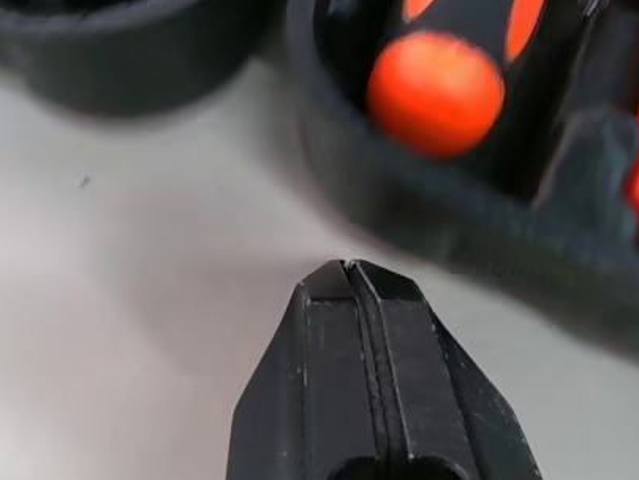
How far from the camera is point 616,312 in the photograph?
3.61 inches

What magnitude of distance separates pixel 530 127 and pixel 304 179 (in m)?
0.039

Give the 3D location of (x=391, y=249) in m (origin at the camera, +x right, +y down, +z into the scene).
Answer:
(0.012, 0.002, 0.106)

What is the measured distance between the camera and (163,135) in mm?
114

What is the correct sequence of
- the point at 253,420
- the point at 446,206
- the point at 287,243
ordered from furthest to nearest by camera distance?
the point at 287,243 > the point at 446,206 > the point at 253,420

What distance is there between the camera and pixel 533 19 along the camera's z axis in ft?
0.322

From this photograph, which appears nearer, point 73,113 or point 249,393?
point 249,393

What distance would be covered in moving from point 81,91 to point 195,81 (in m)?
0.020

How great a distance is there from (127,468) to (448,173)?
62 millimetres

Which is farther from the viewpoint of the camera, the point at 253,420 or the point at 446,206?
the point at 446,206

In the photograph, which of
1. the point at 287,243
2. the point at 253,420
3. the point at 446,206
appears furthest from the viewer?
the point at 287,243

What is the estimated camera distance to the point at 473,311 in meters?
0.103

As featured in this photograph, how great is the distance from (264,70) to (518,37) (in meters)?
0.047

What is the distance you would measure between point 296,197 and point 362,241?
1.4 centimetres

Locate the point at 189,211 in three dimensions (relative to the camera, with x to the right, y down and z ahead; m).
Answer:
(-0.023, -0.005, 0.108)

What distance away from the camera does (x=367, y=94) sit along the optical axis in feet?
0.322

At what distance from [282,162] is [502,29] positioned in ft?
0.138

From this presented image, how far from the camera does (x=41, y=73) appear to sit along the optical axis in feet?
0.340

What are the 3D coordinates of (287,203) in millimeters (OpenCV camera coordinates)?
(-6, -6, 109)

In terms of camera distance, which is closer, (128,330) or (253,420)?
(253,420)

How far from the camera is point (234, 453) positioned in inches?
2.35

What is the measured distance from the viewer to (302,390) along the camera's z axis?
0.064 metres

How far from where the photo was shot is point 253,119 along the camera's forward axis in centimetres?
11.6
